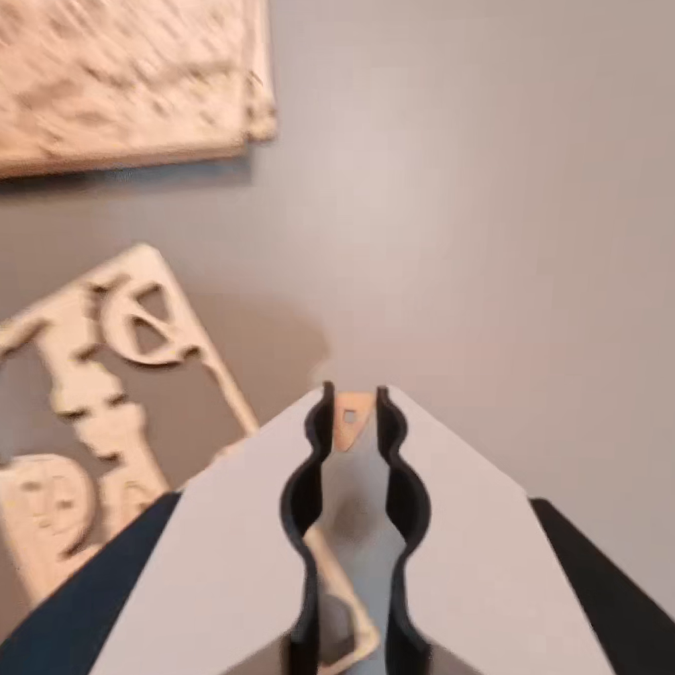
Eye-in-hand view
1. From this vantage point, how far off is pixel (84,401)? In cm, please.
Roughly 19.4 centimetres.
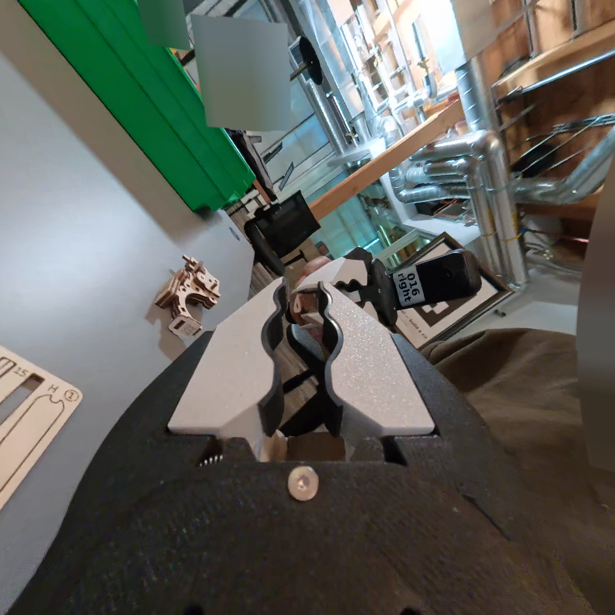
2. From this vantage point, how far off is pixel (233,459)? In cm, please.
Roughly 5.7 centimetres.
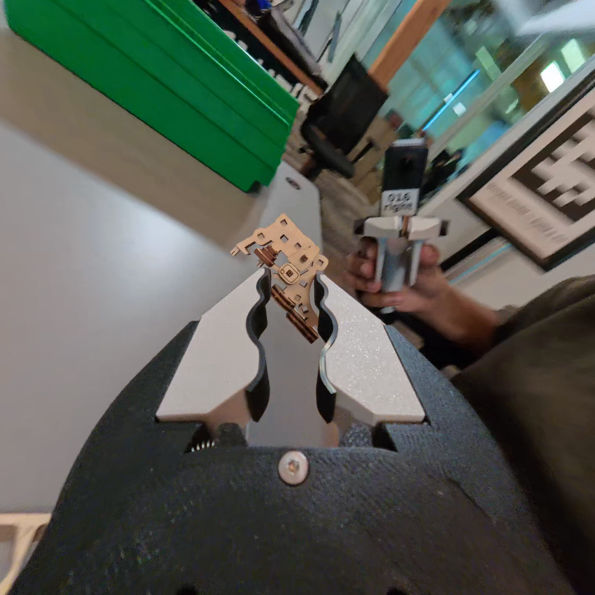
3. From this vantage point, how far off is pixel (438,99)? In cm, please.
Roughly 497.5 centimetres.
